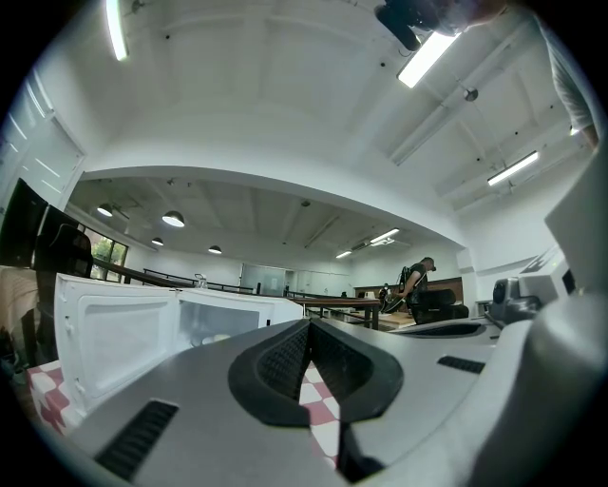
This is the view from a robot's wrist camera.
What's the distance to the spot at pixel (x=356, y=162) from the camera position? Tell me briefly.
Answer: 1.92 m from the camera.
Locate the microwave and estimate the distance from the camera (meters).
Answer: (x=232, y=314), 0.61 m
